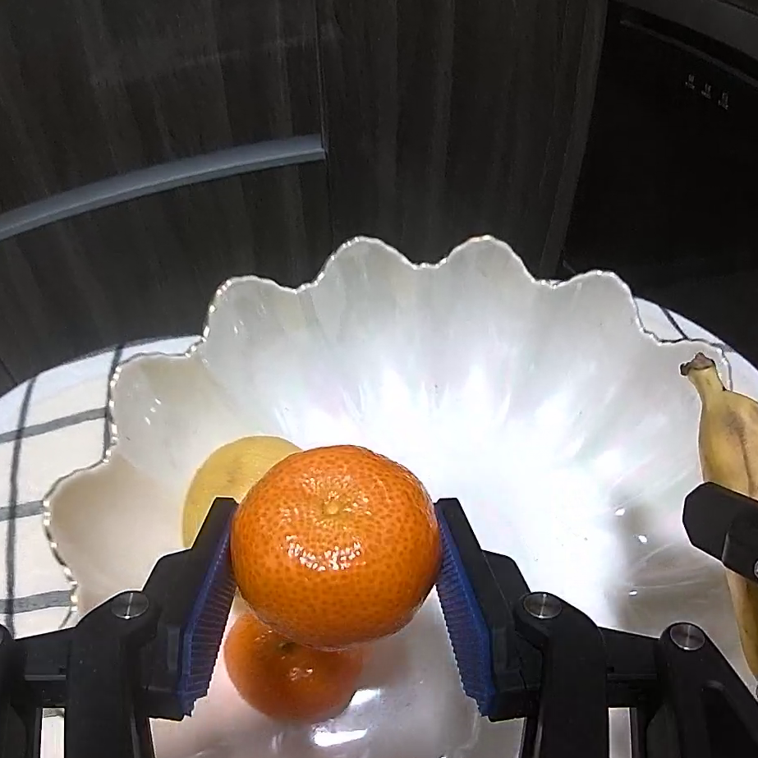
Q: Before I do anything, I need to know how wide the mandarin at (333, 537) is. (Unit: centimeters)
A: 4.4 cm.
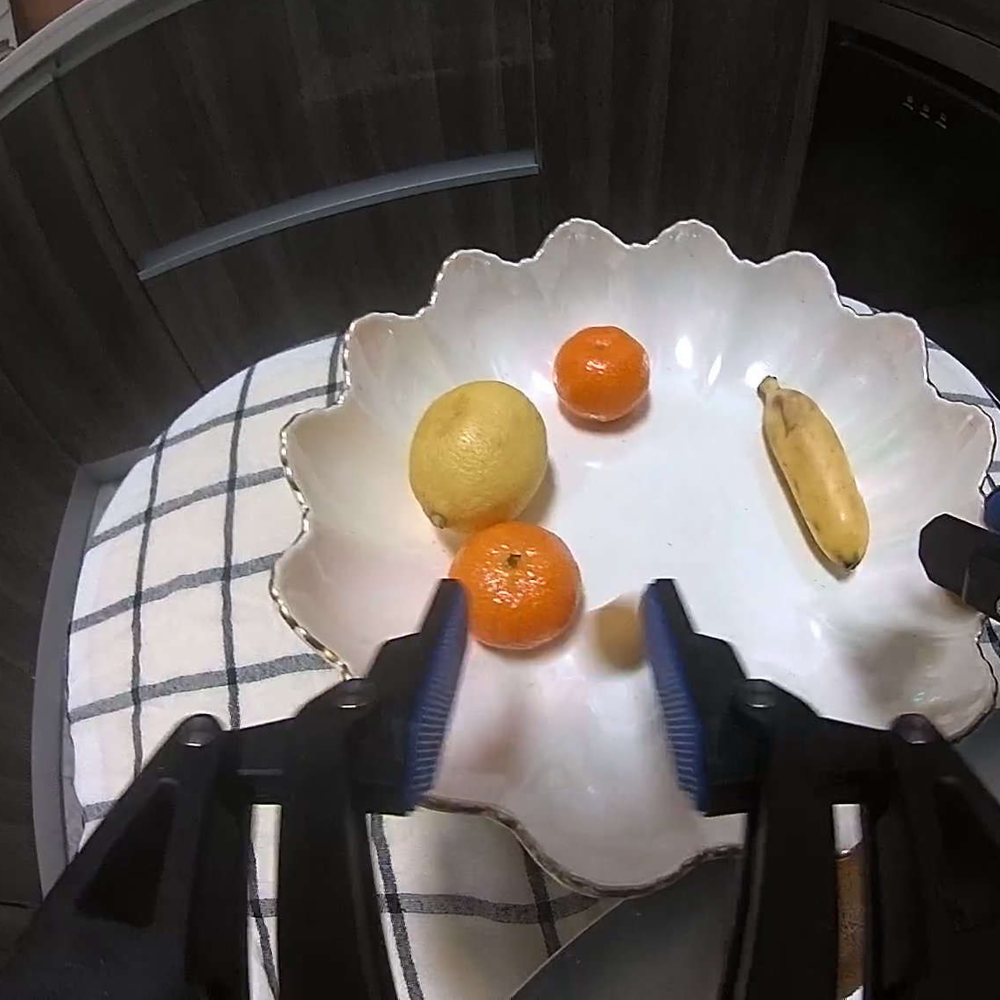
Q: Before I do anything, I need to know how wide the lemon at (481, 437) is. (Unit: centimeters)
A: 5.3 cm.
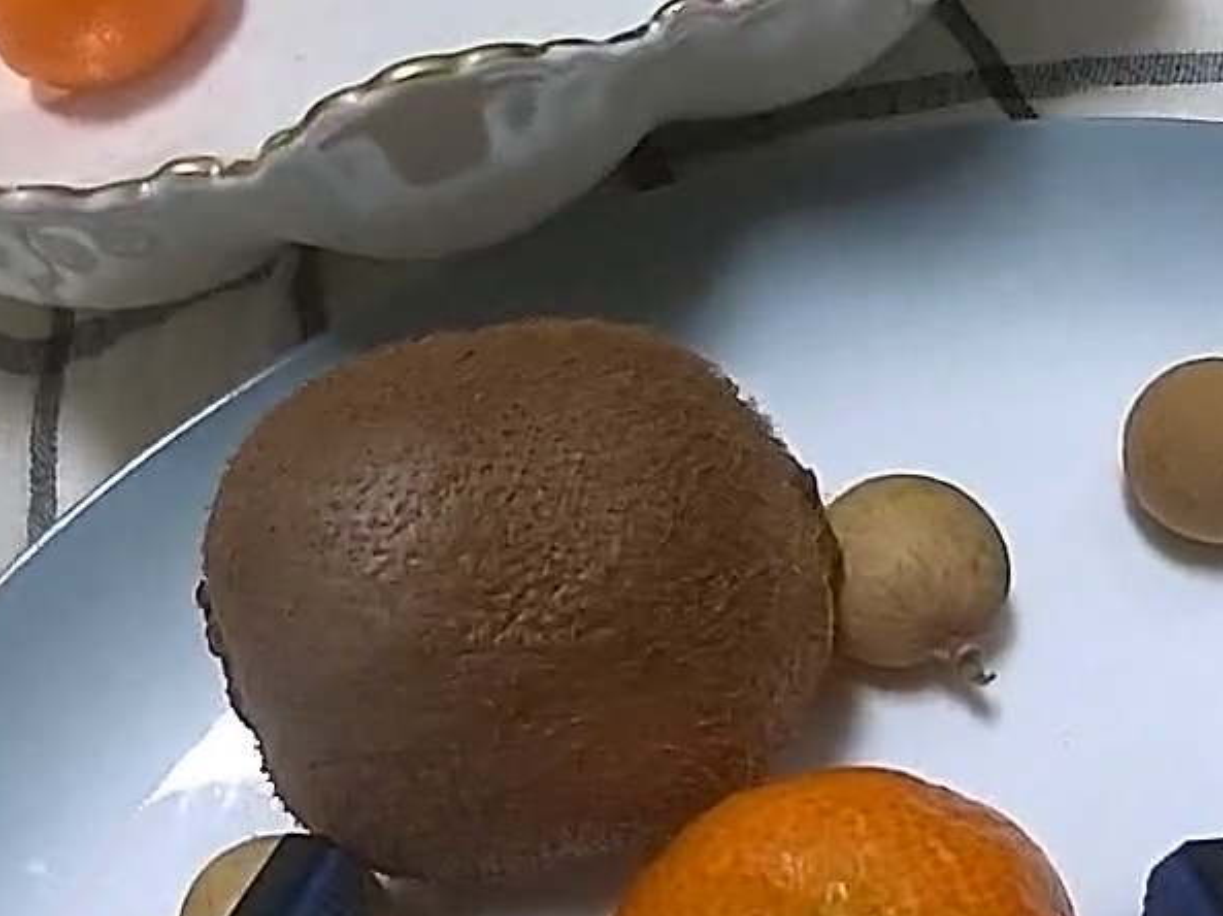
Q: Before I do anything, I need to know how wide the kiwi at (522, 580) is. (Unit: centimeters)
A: 6.1 cm.
